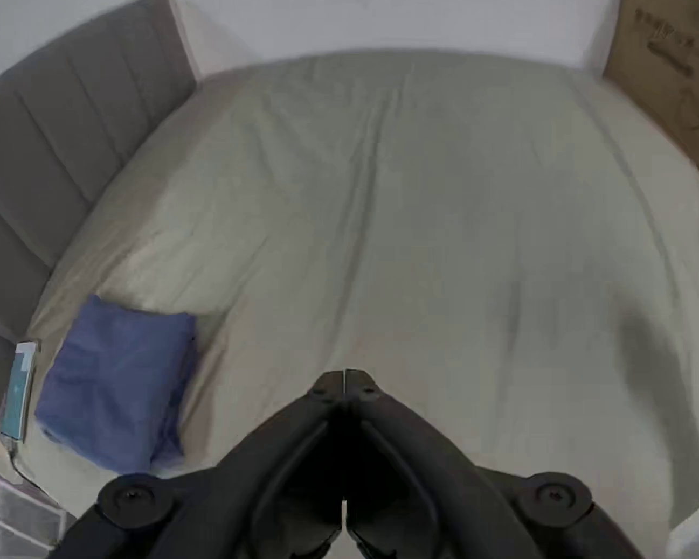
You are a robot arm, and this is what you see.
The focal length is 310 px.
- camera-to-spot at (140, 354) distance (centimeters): 28
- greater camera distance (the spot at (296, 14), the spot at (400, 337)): spot at (296, 14)
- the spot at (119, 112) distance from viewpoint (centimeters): 51
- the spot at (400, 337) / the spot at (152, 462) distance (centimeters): 28
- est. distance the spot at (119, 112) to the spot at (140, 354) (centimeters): 61
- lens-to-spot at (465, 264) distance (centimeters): 33
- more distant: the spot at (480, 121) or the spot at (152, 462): spot at (480, 121)
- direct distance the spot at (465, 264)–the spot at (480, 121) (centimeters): 34
